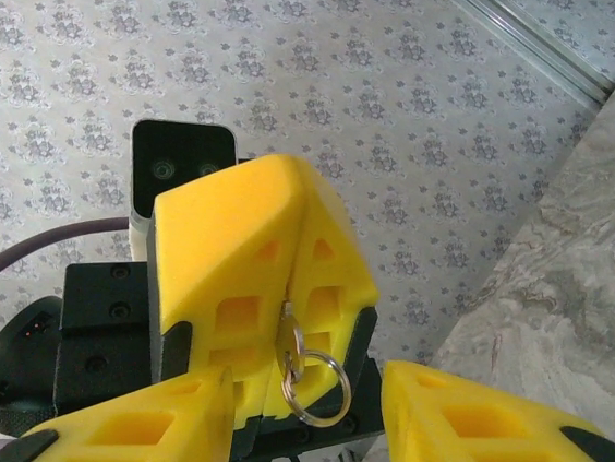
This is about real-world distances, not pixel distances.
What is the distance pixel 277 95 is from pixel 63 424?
65.3 centimetres

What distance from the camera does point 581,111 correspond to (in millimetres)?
718

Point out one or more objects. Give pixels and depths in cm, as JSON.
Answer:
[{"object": "key", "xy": [286, 340], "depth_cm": 9.4}]

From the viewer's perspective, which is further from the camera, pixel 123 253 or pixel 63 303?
pixel 123 253

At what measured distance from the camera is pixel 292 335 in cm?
9.2

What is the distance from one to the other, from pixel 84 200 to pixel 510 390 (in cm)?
64.4

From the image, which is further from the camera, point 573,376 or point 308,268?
point 573,376

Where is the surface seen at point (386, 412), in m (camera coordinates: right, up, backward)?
(0.017, -0.039, -0.092)

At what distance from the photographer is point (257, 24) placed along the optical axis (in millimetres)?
661

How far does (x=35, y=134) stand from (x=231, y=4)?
14.37 inches

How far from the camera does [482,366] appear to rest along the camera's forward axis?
541 mm

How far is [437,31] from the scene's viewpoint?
0.686 meters

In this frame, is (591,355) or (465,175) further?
(465,175)

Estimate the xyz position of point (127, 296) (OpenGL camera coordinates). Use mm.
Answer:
(-59, -21, -139)

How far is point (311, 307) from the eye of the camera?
10.0 cm

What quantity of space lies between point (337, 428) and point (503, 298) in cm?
52.4

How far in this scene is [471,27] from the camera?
690 millimetres

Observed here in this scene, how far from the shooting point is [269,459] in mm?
125
